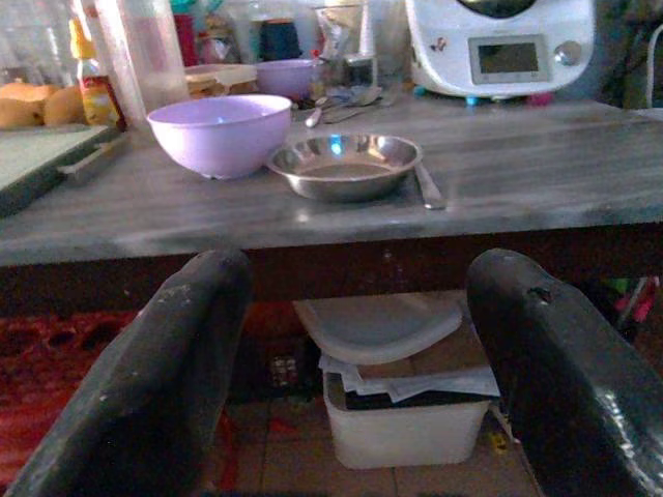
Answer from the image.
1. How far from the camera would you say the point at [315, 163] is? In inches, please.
Approx. 17.0 inches
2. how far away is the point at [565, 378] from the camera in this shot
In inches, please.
Approx. 2.4 inches
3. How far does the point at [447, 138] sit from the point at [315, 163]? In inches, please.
Approx. 7.9 inches
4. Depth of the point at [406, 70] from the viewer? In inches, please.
Approx. 35.8 inches
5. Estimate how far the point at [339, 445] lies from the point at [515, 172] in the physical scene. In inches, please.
Approx. 25.8 inches
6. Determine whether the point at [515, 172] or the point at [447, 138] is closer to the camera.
The point at [515, 172]
